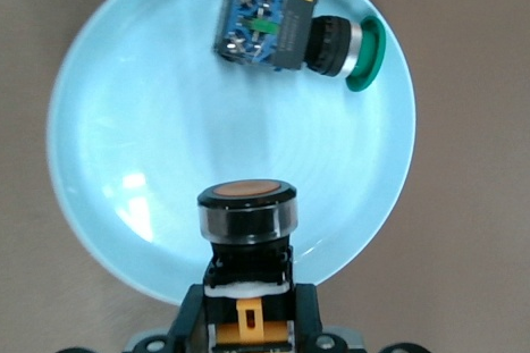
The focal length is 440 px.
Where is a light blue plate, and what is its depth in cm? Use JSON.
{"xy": [157, 120], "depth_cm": 21.9}
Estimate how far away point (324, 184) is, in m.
0.26
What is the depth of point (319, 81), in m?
0.24
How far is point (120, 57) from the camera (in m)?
0.21
